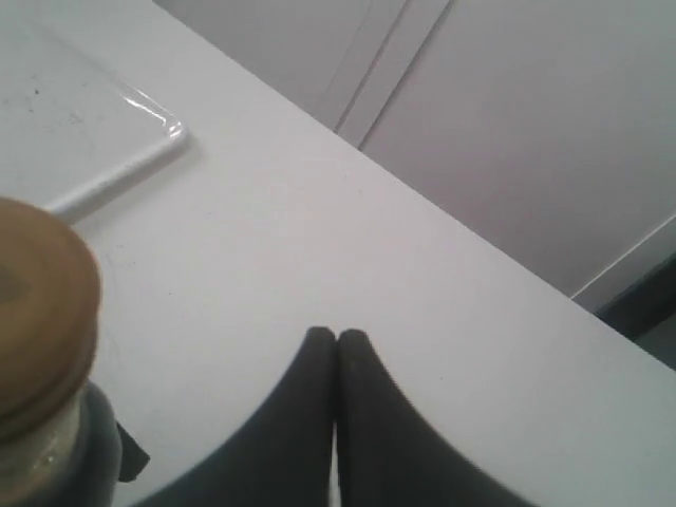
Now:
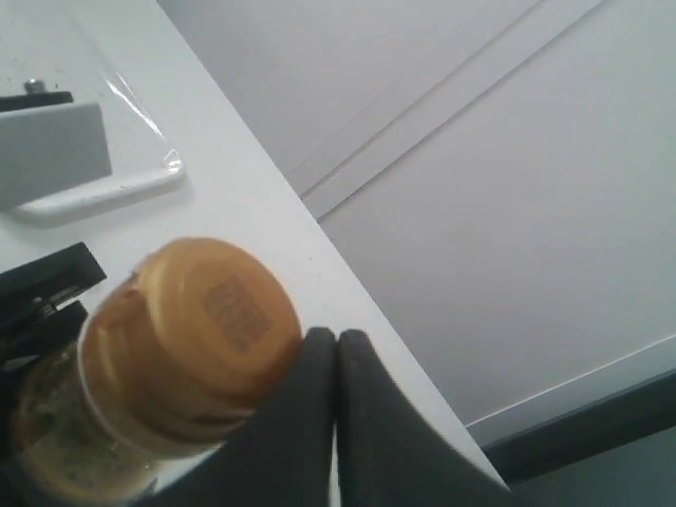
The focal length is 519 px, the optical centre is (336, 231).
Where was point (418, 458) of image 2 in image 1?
on the gripper
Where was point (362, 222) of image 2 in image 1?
[404, 126]
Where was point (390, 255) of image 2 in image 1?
[443, 150]
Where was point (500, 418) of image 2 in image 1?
[609, 276]
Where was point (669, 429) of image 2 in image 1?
out of view
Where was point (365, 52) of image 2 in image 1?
out of view
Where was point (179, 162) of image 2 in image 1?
[179, 124]
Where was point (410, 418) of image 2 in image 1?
on the gripper
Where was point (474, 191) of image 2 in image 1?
[510, 50]
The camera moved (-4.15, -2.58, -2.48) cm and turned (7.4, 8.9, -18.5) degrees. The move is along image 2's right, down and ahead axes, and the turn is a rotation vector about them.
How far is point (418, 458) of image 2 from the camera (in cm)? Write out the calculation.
Match in image 1: it moves with the camera, so can't triangulate
Depth by eye ≈ 6.9 cm
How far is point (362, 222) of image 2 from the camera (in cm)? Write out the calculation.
Match in image 1: (404, 126)
Lens distortion: small
Corrected for the turn = (404, 126) rotated by (-7.4, -8.9, 18.5) degrees = (342, 208)
Parallax in x = 342 - 362 = -20 px
Pixels from centre = 342 - 336 = 6 px
Depth = (focal length * move right - pixels from centre * move ahead) / parallax = (519 * (-4.15) - 6 * (-2.48)) / (-20) = (-2153.85 - (-14.88)) / (-20) = -2138.97 / (-20) = 106.9 cm
